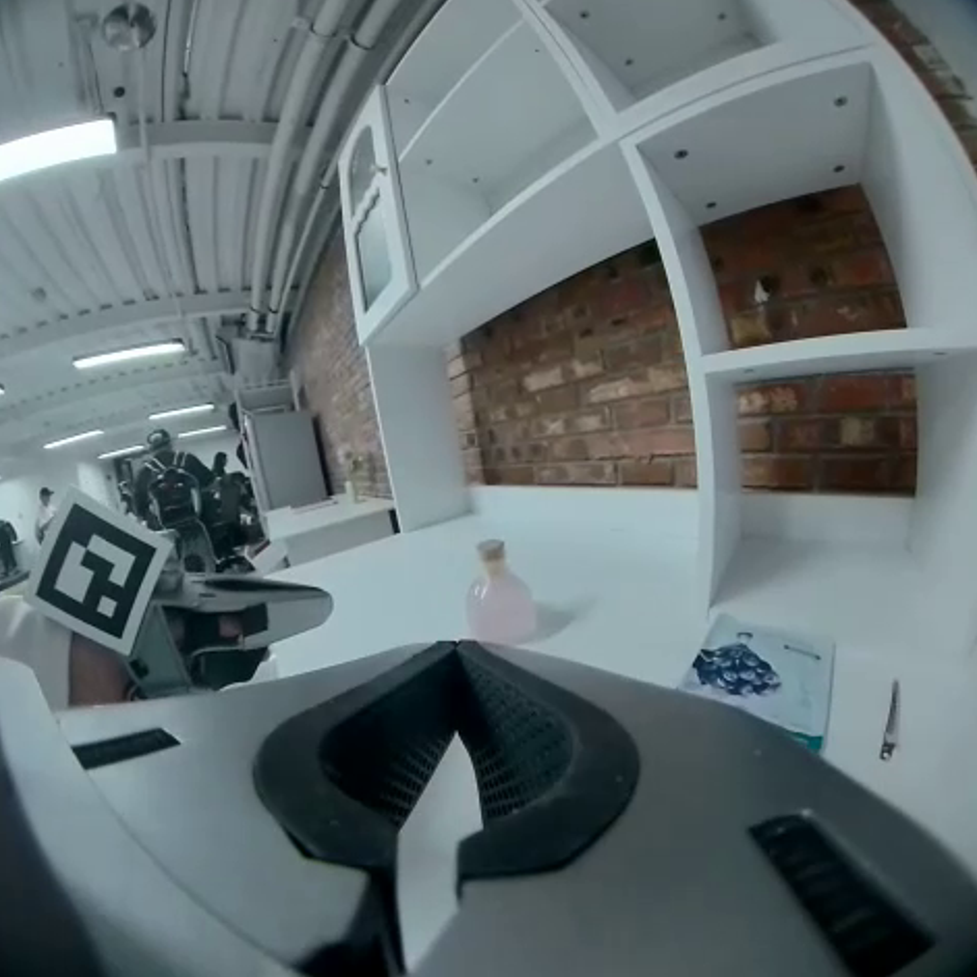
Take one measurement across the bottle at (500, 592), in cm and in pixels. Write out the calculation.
Real span ≈ 6.4 cm
Opposite edges: (469, 592), (529, 592)
Span in pixels = 529 - 469 = 60 px
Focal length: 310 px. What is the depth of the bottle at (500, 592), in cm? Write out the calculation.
Depth = focal length * real span / span in pixels = 310 * 6.4 / 60 = 33.1 cm
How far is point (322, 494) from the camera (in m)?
2.591
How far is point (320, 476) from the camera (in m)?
2.579
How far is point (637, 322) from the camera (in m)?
0.516
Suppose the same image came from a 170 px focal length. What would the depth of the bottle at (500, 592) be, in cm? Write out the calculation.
Depth = focal length * real span / span in pixels = 170 * 6.4 / 60 = 18.1 cm
